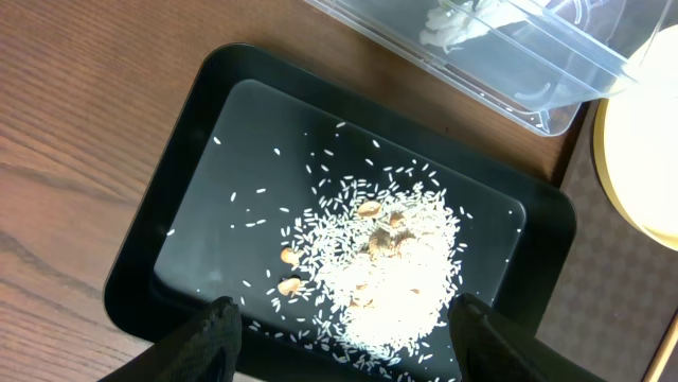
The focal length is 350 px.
Please tell me the depth of point (41, 198) as seen from the camera. Answer in a sentence.
The distance from the camera to point (41, 198) is 22.8 centimetres.

Point (66, 47) is how far from the camera? Answer in a sentence.
In this image, the depth of point (66, 47) is roughly 22.8 centimetres.

Which is closer: point (323, 246), point (492, 27)? Answer in a sentence.
Between point (323, 246) and point (492, 27), the one more in the foreground is point (492, 27).

Looking at this photo, what's the depth of point (14, 92)? Answer in a sentence.
From the viewpoint of this photo, point (14, 92) is 22.4 centimetres away.

distance from camera to point (344, 159)? Answer in a sentence.
The range from the camera to point (344, 159) is 25.2 centimetres.

